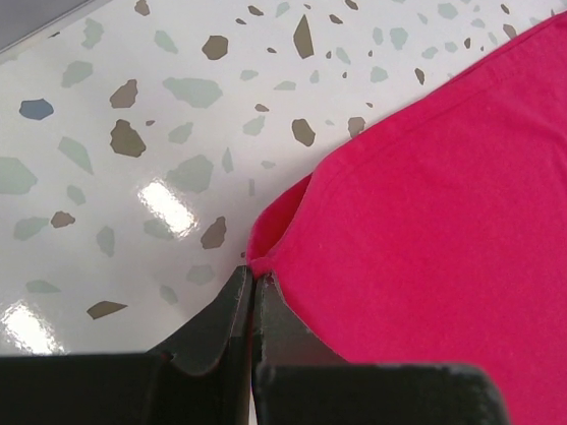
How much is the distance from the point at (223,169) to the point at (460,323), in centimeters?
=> 18.6 centimeters
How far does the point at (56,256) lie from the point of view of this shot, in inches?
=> 7.8 inches from the camera.
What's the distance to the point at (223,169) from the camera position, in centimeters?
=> About 23.4 centimeters from the camera.
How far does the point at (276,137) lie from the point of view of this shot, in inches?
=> I'd say 9.8 inches.
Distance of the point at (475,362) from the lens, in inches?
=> Roughly 10.4 inches.
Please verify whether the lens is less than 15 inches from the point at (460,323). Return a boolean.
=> true
